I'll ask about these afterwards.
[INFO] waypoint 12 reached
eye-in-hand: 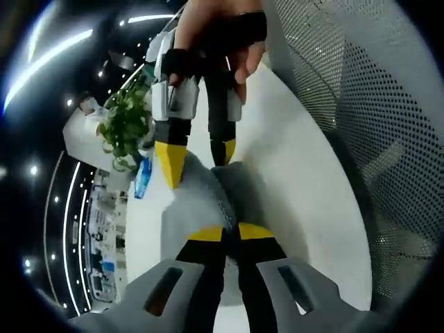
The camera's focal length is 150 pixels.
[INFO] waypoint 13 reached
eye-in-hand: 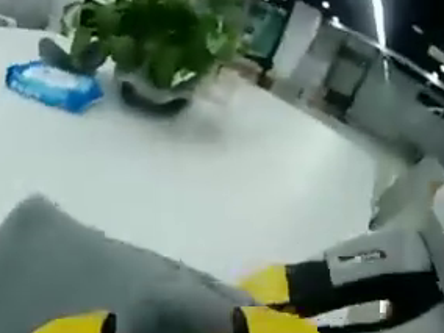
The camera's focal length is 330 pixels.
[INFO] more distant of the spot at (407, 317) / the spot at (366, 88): The spot at (366, 88)
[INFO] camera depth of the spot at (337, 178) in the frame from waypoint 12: 10.4 cm
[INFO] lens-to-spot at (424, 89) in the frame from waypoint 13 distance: 535.0 cm
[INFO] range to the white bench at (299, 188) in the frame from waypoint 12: 13.0 cm
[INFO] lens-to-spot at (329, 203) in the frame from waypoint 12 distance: 10.3 cm
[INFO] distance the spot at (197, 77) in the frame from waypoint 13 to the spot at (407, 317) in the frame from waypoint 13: 59.8 cm
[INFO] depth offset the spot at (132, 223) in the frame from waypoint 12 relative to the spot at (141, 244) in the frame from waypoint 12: 20.9 cm
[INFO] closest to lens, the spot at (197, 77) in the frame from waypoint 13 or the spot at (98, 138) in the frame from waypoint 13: The spot at (98, 138) in the frame from waypoint 13
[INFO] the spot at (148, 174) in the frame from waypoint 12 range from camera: 52.6 cm
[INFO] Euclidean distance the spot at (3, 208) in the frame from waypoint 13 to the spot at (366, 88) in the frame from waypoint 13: 641.8 cm
